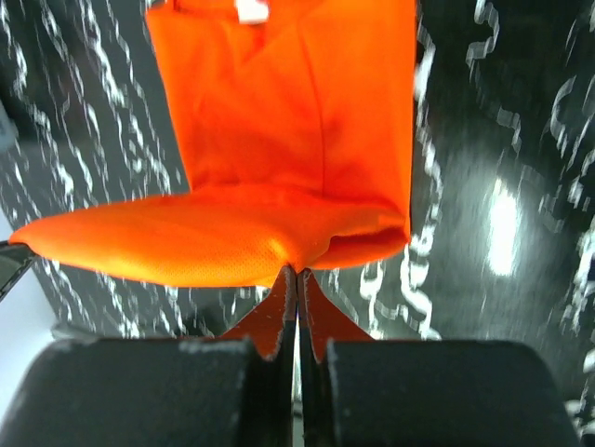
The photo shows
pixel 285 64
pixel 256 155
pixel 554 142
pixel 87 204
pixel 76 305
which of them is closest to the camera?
pixel 554 142

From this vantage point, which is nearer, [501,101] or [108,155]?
[501,101]

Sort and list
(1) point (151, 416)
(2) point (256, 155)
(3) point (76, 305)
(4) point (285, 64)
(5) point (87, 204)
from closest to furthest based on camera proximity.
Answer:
(1) point (151, 416)
(4) point (285, 64)
(2) point (256, 155)
(5) point (87, 204)
(3) point (76, 305)

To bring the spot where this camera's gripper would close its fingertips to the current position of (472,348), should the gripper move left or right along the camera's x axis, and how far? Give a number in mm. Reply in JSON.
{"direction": "right", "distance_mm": 18}

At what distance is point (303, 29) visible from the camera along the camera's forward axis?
0.26 m

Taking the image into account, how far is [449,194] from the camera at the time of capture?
0.27 metres

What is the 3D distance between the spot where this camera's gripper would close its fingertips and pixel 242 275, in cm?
3.0

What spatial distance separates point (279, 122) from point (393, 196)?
0.11m

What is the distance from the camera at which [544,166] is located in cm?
23.5

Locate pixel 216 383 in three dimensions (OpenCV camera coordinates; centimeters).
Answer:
(-0.7, 1.4, 3.2)

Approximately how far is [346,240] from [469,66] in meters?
0.14

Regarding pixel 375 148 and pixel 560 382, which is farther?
pixel 560 382

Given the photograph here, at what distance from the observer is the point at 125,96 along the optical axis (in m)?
0.38

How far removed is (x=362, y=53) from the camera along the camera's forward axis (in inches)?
9.80

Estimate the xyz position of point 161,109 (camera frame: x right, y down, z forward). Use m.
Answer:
(-0.142, -0.120, 0.367)

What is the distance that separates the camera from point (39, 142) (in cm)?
49.4

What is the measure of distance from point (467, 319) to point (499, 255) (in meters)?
0.07

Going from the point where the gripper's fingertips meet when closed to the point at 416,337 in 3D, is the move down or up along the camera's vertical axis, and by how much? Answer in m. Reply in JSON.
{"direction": "down", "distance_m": 0.083}

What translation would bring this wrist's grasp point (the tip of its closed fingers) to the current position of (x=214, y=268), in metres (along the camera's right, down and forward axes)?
(-0.039, 0.000, 0.021)

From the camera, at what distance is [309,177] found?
0.30m

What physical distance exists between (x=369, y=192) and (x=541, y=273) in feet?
0.45

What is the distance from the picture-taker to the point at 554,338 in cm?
27.9

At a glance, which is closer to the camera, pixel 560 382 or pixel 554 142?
pixel 554 142

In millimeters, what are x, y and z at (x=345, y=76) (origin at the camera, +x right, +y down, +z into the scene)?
(32, -108, 259)

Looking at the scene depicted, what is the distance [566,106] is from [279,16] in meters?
0.20

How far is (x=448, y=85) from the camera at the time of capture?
9.51 inches

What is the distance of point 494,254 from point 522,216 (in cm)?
3.6
